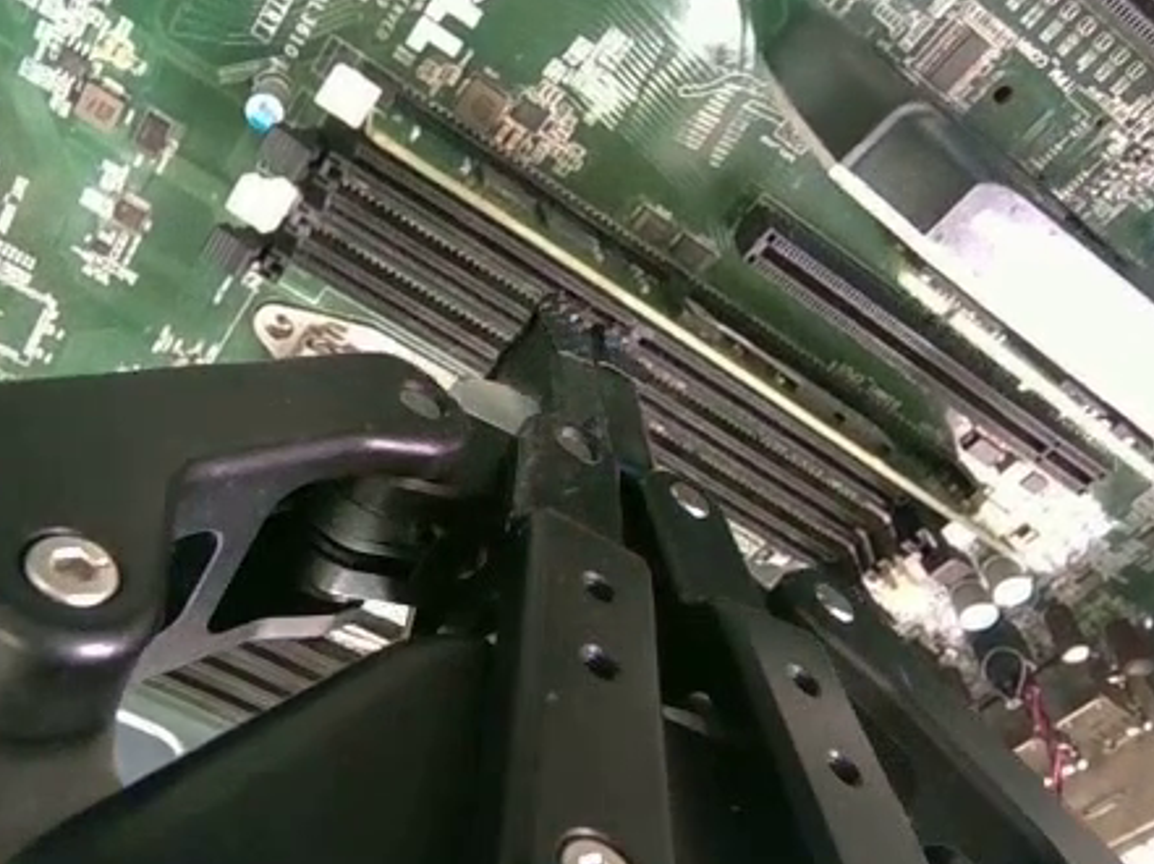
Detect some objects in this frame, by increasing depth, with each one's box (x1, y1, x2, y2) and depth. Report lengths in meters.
black expansion slot: [741, 207, 1107, 490]; 0.176 m
black expansion slot: [296, 139, 895, 563]; 0.181 m

